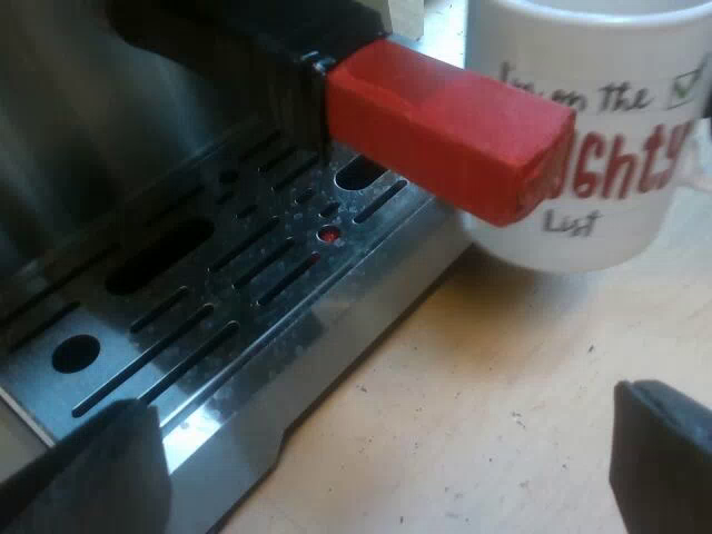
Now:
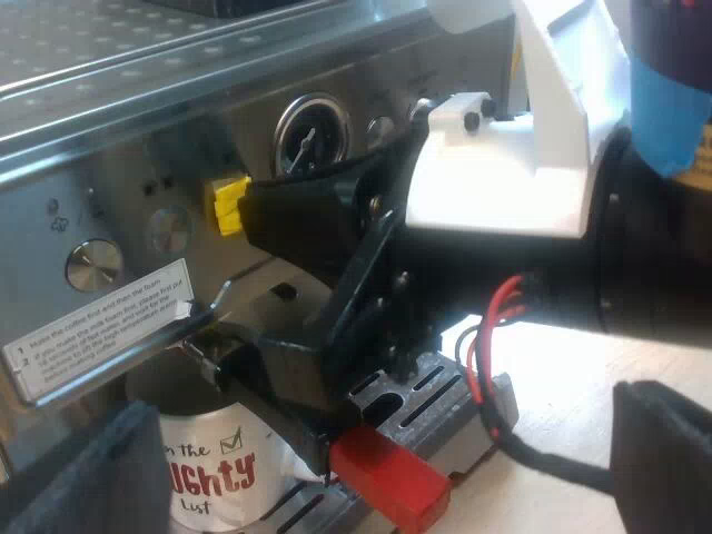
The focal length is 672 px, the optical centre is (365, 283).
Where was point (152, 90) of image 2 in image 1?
out of view
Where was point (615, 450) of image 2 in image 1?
on the gripper
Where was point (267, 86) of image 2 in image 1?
out of view
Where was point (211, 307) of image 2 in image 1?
out of view
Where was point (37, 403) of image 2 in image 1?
out of view
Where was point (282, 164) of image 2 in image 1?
out of view
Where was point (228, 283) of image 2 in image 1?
out of view
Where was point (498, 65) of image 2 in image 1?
out of view
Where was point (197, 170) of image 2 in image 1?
out of view
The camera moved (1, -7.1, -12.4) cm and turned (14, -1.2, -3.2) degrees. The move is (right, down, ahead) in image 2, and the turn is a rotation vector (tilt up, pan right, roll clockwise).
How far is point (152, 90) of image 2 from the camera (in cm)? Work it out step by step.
In image 1: out of view, so can't triangulate
Depth ≈ 23.0 cm
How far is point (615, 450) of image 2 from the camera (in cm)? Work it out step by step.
In image 1: it moves with the camera, so can't triangulate
Depth ≈ 11.9 cm
